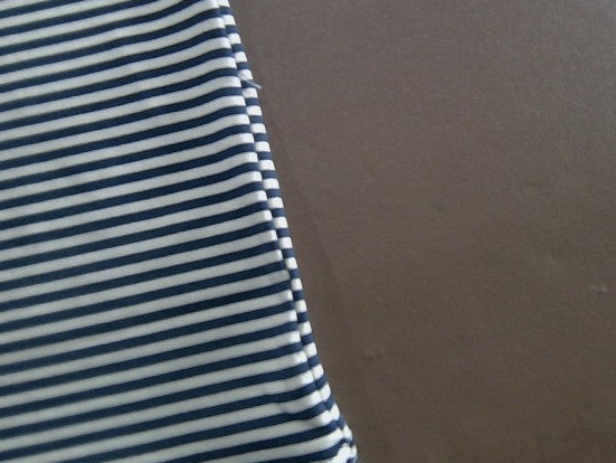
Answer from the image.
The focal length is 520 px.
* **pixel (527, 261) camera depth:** 16.3 cm
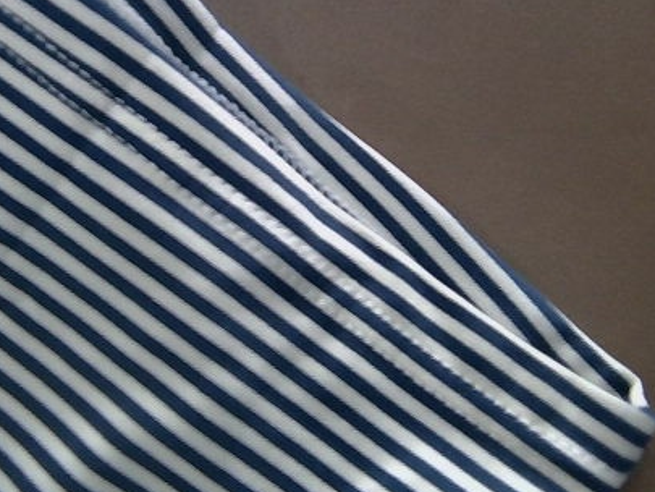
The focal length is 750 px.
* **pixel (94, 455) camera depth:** 14.7 cm
